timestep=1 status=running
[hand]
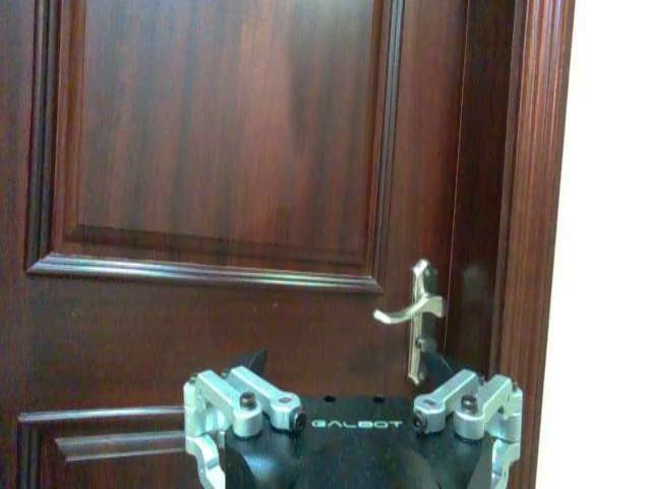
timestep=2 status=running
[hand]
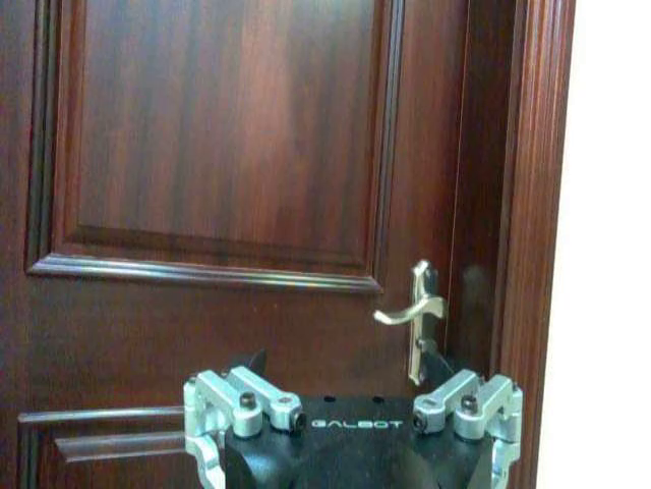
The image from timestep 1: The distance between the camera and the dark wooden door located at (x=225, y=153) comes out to 17.0 inches.
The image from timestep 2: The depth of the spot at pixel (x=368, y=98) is 19.2 inches.
